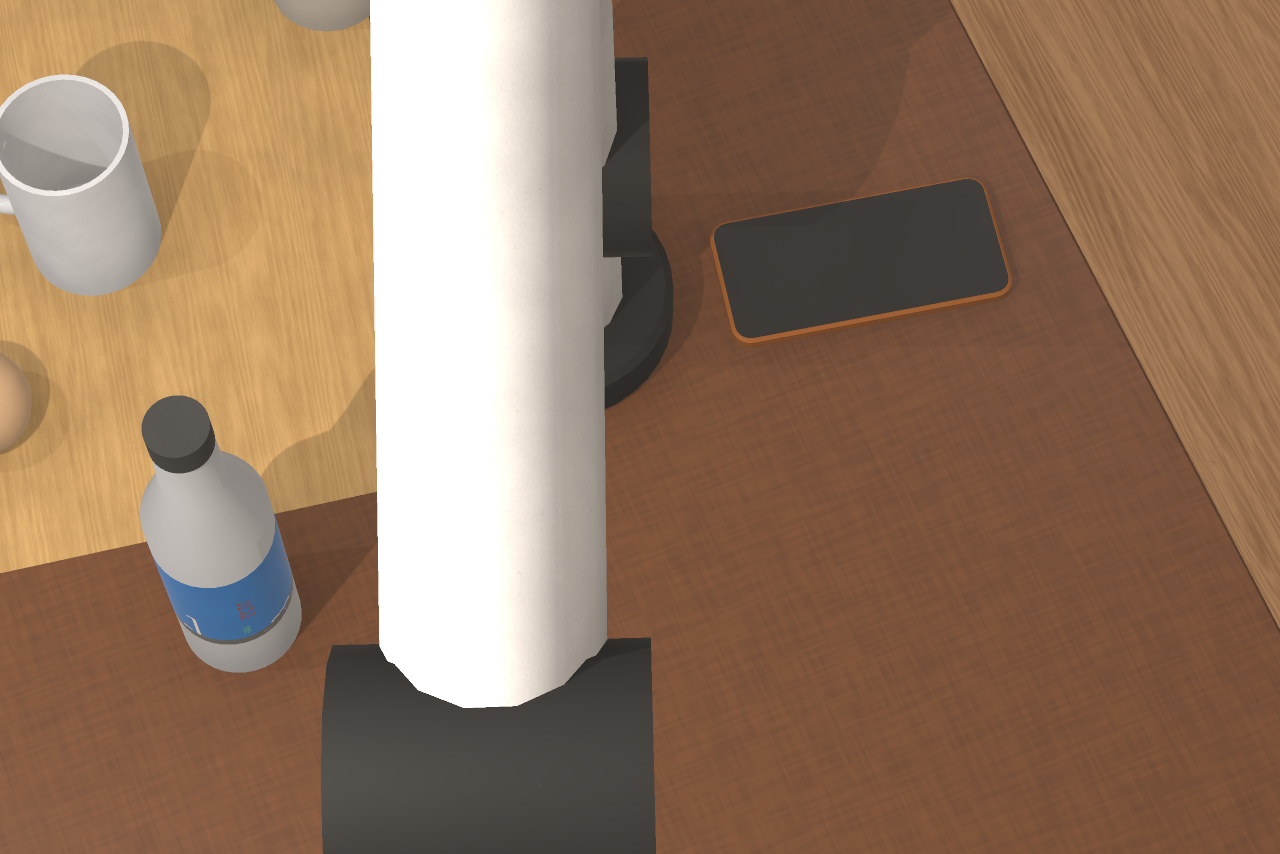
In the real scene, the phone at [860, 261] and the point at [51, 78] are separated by 0.4 metres, point to point.
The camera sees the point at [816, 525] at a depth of 1.6 metres.
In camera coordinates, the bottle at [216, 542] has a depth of 1.4 metres.
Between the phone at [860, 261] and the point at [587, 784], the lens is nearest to the point at [587, 784].
